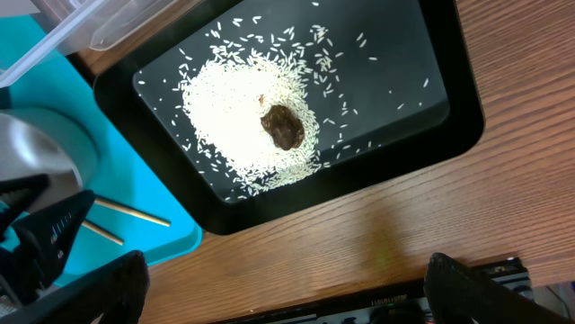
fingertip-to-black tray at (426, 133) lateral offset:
Right: 12.4 centimeters.
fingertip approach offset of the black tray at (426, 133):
17.3 centimeters.
